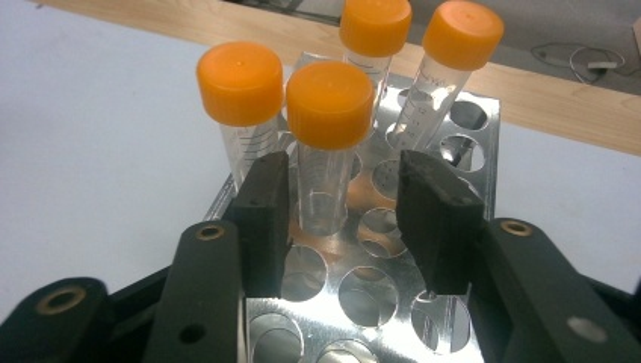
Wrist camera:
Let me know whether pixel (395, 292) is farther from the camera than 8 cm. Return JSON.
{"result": true}
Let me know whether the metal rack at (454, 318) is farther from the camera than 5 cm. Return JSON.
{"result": true}
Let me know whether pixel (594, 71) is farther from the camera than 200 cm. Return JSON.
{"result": false}
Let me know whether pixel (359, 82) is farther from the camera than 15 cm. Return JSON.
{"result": false}
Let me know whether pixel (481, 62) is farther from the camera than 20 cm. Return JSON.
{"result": false}
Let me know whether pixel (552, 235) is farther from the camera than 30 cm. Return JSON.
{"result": false}
